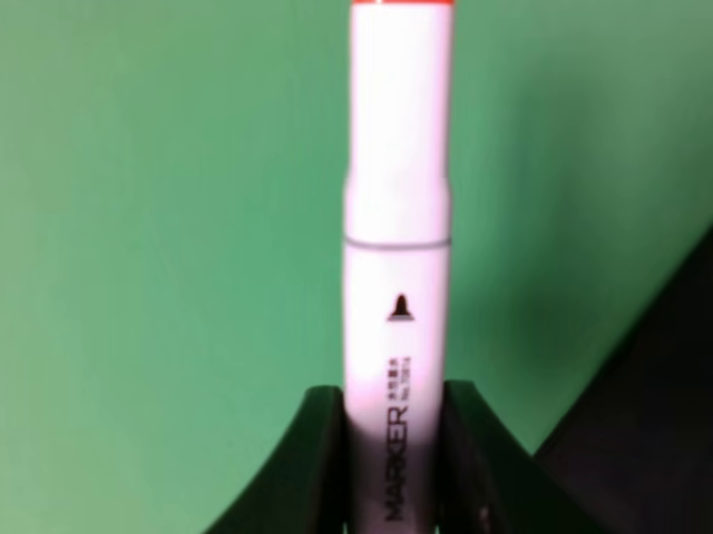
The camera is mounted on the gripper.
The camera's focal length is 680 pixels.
Using depth, how far is the point at 262,234 from the point at 653,297 (cm)? Number only. 14.8
Using depth, how far is the point at 168,334 from the point at 411,441 (cm)? Number only. 18.6
Using depth, how far is the point at 510,18 from the point at 82,136 (cm)? Number only. 15.5
